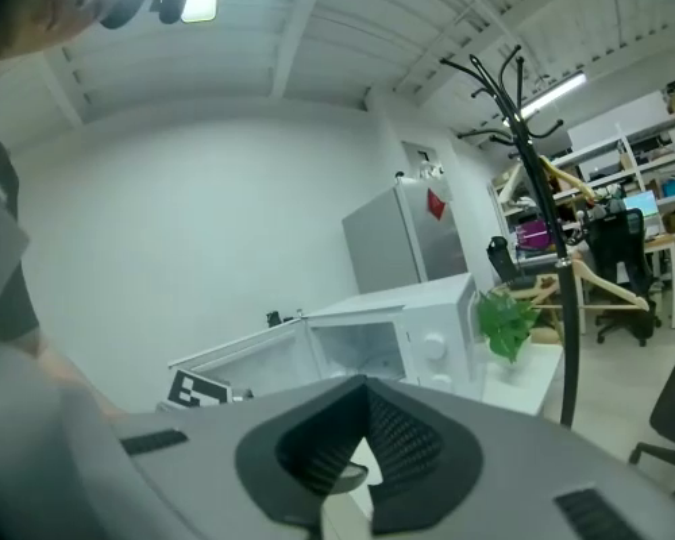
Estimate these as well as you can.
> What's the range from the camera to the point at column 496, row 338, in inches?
Depth: 13.5 in.
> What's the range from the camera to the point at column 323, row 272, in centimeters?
I'd estimate 132.2 cm.
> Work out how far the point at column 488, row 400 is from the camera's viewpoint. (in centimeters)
Around 31.0 cm.
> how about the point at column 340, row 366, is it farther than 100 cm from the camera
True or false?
false
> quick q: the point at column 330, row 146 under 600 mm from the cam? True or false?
false
